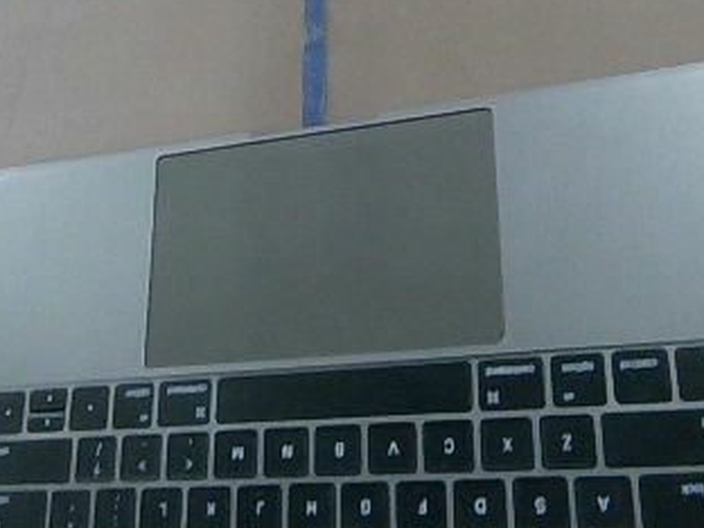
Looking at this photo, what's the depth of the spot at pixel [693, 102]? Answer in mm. 345 millimetres
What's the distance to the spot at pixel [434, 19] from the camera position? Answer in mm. 397 millimetres
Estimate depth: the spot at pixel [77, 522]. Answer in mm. 383 millimetres
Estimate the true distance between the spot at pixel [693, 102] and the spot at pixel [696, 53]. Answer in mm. 24 millimetres
